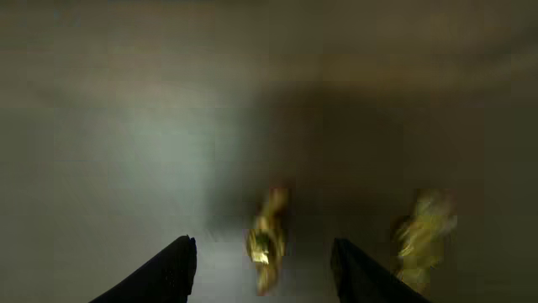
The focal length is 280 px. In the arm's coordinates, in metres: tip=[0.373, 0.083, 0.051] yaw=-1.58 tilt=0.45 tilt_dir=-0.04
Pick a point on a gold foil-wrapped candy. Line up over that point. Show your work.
Gold foil-wrapped candy: at (266, 244)
Going straight down, the gripper lands at: (267, 202)
Error right in the picture ≈ -0.001 m
Error up in the picture ≈ -0.021 m
Picture right, in the arm's axes = (cos(yaw), sin(yaw)) = (cos(-1.58), sin(-1.58)) = (-0.009, -1.000)
Picture up, in the arm's axes = (-sin(yaw), cos(yaw)) = (1.000, -0.009)
Move = error right * picture right + error up * picture up = -0.001 * (-0.009, -1.000) + (-0.021) * (1.000, -0.009) = (-0.021, 0.001) m
New position = tip + move = (0.373, 0.083) + (-0.021, 0.001) = (0.352, 0.084) m
Distance to move = sqrt((-0.021)^2 + 0.001^2) = 0.021 m
Already lined up (within 0.02 m)? 0.021 >= 0.02, so no
